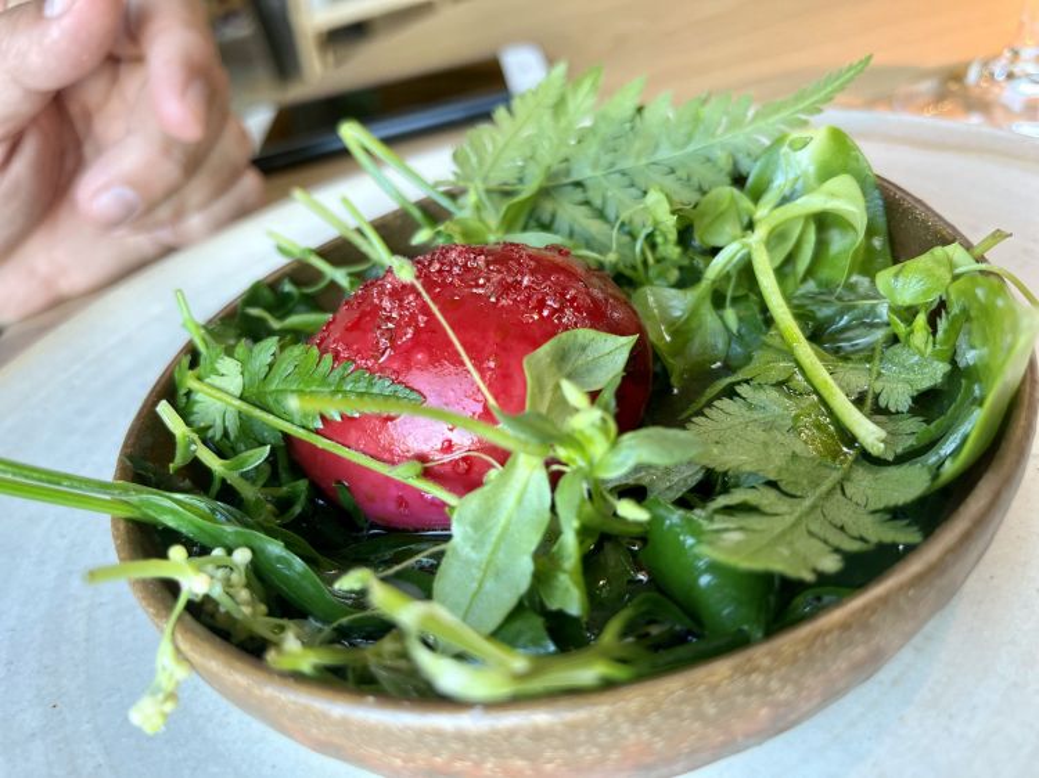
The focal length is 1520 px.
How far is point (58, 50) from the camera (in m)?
0.300
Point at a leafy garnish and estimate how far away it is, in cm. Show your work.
Position in the image: (614, 158)
Endpoints: (456, 183), (867, 62)
Apparent size = sqrt((867 - 456)^2 + (183 - 62)^2) = 428 px
Physical size ≈ 6.8 cm
Depth = focal length * physical size / apparent size = 1520 * 6.8 / 428 = 24.1 cm
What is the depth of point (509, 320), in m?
0.199
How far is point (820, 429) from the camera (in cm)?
19.3
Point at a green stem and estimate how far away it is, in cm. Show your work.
Position in the image: (317, 439)
Endpoints: (187, 381), (456, 503)
Apparent size = sqrt((456 - 187)^2 + (503 - 381)^2) = 295 px
Physical size ≈ 3.9 cm
Depth = focal length * physical size / apparent size = 1520 * 3.9 / 295 = 20.1 cm
